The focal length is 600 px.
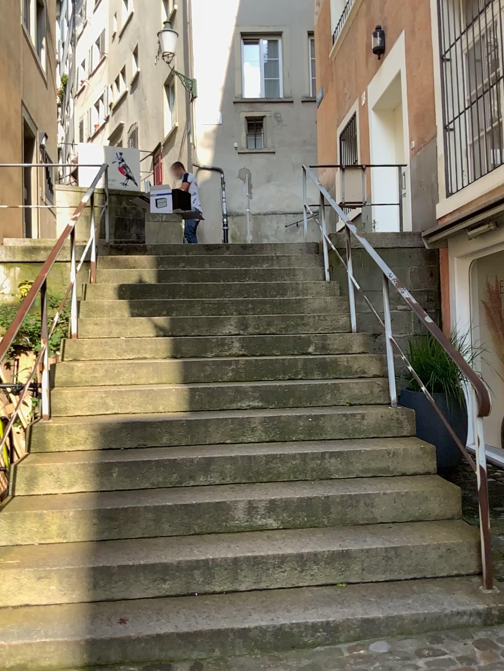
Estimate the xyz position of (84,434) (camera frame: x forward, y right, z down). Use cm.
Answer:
(361, -100, 59)

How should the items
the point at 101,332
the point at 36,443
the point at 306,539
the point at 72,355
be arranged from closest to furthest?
the point at 306,539
the point at 36,443
the point at 72,355
the point at 101,332

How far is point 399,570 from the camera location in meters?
2.82

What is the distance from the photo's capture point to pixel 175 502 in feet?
10.4

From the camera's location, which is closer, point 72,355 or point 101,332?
point 72,355

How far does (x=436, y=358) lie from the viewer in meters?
4.72

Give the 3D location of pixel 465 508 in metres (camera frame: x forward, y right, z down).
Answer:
(3.30, 1.17, 0.95)

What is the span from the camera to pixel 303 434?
145 inches

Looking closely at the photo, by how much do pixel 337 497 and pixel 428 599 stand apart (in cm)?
73

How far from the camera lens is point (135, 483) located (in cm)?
331

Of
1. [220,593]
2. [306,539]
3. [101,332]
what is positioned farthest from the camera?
[101,332]

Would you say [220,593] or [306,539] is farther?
[306,539]

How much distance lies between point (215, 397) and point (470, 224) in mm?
2599

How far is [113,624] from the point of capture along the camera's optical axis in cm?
250

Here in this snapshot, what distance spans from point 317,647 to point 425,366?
8.91 feet

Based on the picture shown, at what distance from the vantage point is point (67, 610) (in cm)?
258

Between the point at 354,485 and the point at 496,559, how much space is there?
2.57ft

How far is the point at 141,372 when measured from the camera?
4.27 m

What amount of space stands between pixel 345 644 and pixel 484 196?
135 inches

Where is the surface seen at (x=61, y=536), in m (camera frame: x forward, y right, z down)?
(2.95, -0.93, 0.98)

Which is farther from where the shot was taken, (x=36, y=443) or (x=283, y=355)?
(x=283, y=355)

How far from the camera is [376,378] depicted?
14.6 ft

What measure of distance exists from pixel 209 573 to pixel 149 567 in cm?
28
